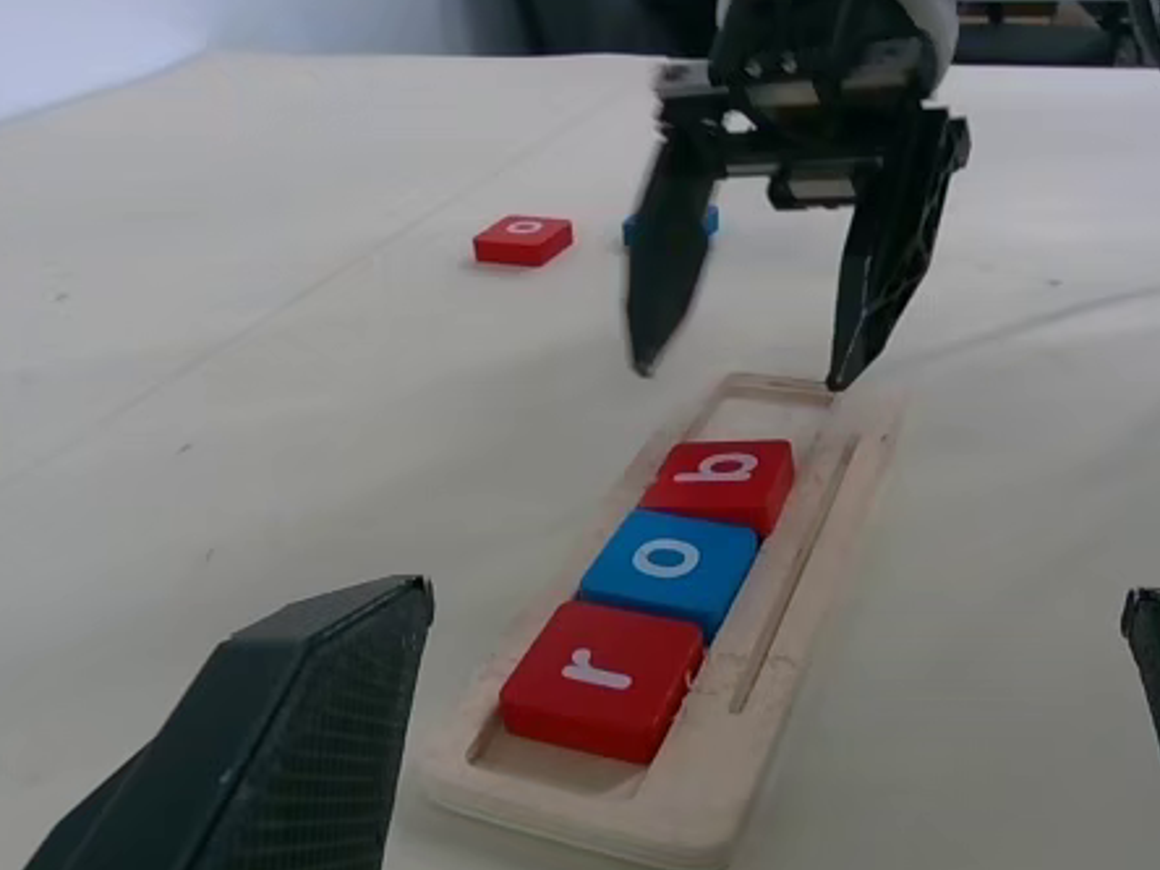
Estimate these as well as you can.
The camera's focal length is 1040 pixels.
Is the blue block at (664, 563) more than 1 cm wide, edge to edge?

yep

